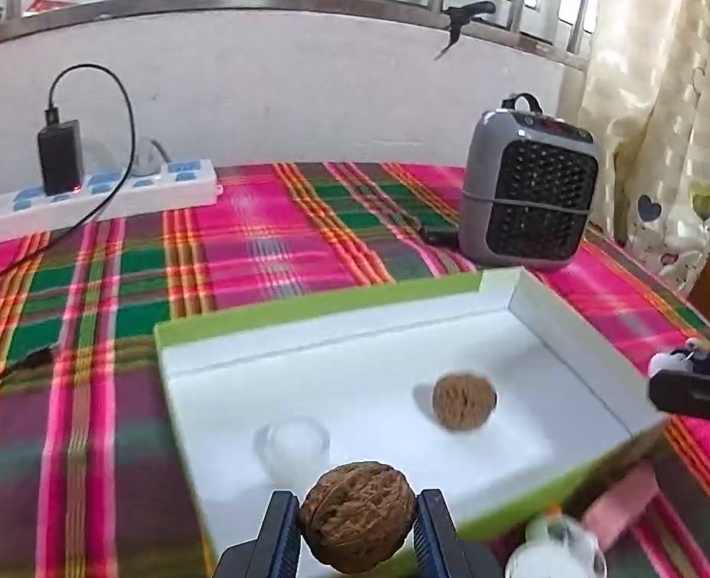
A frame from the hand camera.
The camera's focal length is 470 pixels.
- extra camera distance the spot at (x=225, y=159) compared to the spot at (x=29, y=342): 35.0 centimetres
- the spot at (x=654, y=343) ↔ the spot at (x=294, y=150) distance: 49.5 centimetres
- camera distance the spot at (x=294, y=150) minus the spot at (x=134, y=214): 21.8 centimetres
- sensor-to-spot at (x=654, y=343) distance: 33.4 centimetres
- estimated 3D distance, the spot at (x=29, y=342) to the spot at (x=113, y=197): 19.0 centimetres
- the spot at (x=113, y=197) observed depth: 39.5 centimetres
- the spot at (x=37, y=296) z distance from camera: 28.8 centimetres
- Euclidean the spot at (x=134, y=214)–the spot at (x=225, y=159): 21.5 centimetres
